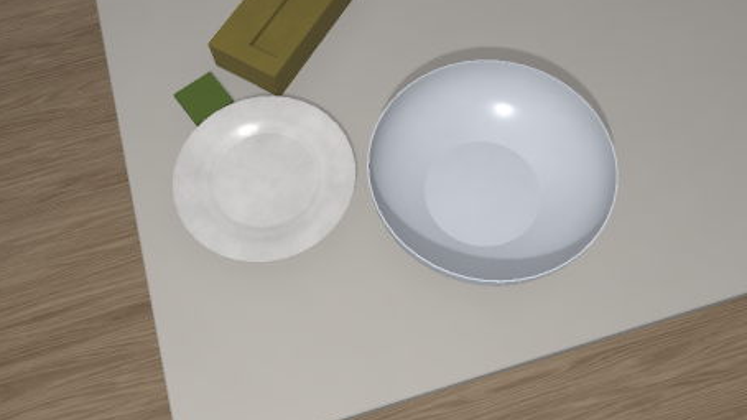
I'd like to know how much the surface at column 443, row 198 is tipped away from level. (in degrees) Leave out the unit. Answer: 0
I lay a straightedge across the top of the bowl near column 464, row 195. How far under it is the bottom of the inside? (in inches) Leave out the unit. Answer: 2.8
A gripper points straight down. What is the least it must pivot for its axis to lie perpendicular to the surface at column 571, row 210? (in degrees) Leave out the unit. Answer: 35
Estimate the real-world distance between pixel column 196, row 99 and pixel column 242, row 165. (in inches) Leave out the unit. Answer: 4.3
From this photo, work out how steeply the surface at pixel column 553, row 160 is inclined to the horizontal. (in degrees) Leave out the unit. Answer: 31
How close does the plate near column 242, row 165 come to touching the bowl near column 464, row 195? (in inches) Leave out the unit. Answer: 1.4
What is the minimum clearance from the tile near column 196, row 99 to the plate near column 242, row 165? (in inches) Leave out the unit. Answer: 0.4
